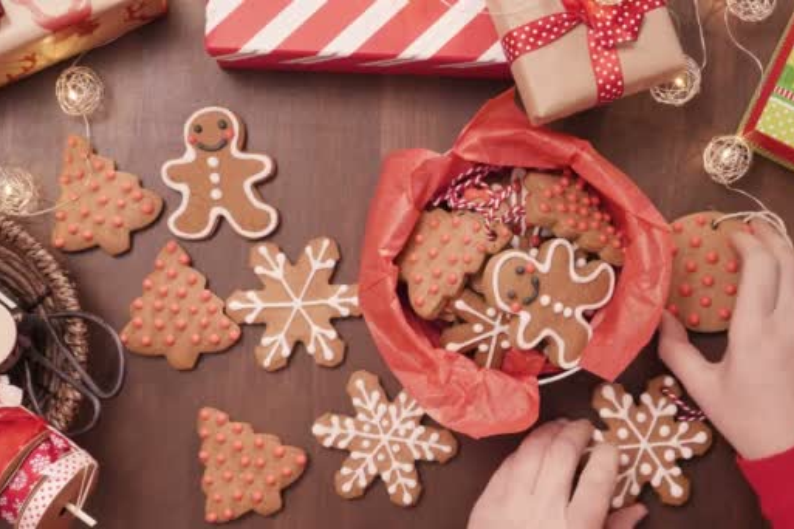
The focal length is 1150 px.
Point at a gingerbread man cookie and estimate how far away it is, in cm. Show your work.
Position in the image: (219, 178)
Endpoints: (203, 109), (237, 232)
Size in the image = sqrt((237 - 203)^2 + (232 - 109)^2) = 128 px
Real size: about 8.5 cm
Depth = focal length * real size / size in the image = 1150 * 8.5 / 128 = 76.4 cm
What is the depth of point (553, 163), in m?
0.720
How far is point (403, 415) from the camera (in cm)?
75.2
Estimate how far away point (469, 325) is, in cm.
71.8
